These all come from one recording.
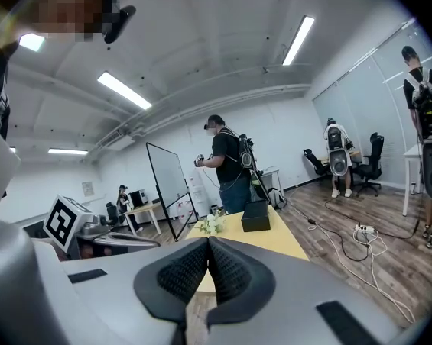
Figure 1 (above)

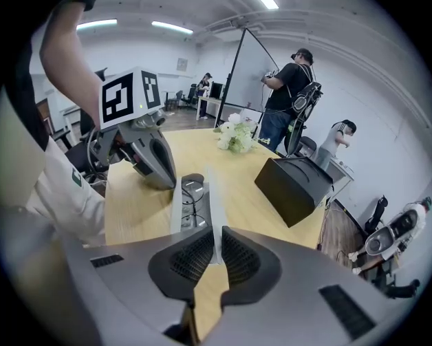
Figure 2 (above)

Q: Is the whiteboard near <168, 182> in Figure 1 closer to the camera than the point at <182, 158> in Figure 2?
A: No
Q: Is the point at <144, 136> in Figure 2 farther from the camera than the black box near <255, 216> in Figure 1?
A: No
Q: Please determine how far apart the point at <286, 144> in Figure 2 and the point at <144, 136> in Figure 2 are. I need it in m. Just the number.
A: 1.37
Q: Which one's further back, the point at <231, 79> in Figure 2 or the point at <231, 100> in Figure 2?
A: point at <231, 100> in Figure 2
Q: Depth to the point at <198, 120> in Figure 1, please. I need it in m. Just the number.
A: 3.47
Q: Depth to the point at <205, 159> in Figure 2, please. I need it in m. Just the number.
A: 0.32
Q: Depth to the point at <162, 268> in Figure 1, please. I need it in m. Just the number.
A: 0.05
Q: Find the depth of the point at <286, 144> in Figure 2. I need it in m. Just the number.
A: 1.09
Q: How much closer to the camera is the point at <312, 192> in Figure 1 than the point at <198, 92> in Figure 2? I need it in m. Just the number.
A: 0.42
